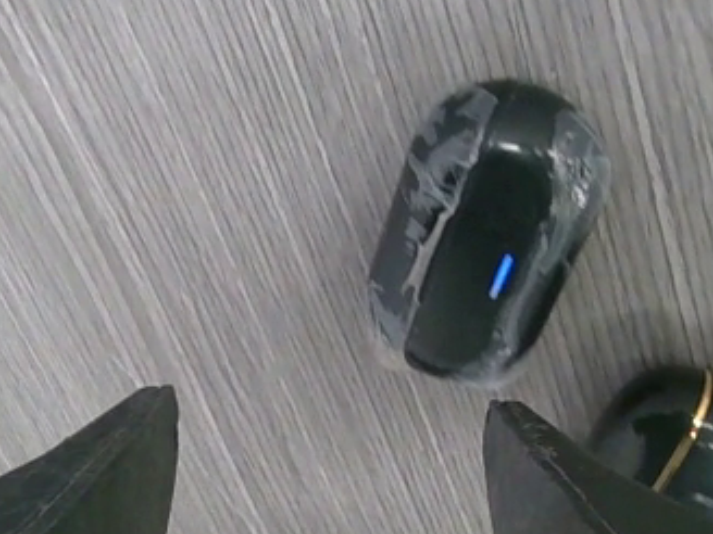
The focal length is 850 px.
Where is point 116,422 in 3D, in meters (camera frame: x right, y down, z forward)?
(-0.036, 0.024, 0.127)

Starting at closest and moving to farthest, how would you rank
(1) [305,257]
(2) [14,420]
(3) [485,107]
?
(3) [485,107], (1) [305,257], (2) [14,420]

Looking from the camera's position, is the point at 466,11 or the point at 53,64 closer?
the point at 466,11

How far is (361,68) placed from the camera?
184 millimetres

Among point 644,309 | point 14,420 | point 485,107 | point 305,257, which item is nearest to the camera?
point 485,107

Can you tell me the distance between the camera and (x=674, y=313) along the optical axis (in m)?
0.181

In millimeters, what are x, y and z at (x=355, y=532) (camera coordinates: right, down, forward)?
(0, 76, 237)

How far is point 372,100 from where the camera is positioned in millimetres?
186

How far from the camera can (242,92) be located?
0.195 metres

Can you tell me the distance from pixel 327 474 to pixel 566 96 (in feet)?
0.393

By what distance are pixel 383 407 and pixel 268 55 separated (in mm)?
90

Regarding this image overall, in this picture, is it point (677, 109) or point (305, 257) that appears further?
point (305, 257)

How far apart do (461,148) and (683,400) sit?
68mm

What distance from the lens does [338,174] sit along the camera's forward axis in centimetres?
19.5

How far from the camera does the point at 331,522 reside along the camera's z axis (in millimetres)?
239

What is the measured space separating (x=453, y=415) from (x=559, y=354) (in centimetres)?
3.2

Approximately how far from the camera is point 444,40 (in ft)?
0.576

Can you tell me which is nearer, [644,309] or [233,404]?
[644,309]

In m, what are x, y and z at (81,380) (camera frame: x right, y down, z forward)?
(-0.082, 0.034, 0.250)

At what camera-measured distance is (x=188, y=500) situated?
25.5cm

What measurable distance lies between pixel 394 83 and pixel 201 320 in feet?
0.275

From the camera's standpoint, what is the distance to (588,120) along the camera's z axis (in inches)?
6.76
